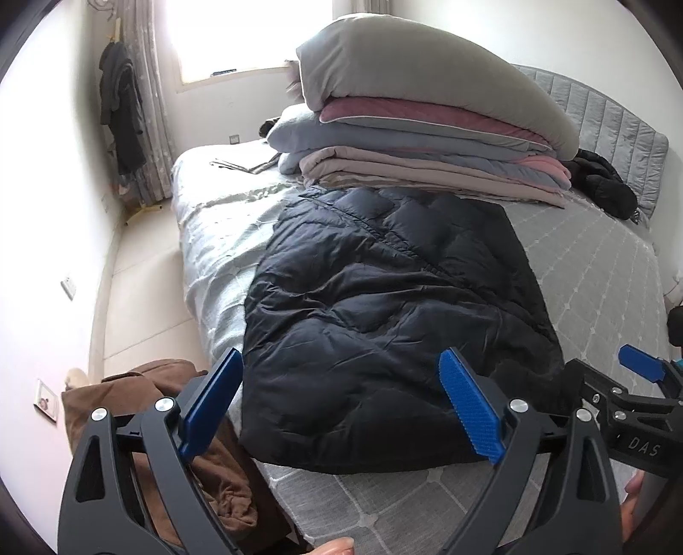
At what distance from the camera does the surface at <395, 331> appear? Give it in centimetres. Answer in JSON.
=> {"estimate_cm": 18}
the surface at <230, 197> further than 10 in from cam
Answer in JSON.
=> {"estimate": true}
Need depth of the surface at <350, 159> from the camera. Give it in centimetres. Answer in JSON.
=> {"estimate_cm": 58}
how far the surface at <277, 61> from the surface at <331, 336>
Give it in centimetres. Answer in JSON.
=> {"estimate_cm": 240}
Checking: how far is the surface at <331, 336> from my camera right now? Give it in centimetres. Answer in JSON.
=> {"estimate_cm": 18}
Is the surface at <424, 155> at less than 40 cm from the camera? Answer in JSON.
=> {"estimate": false}
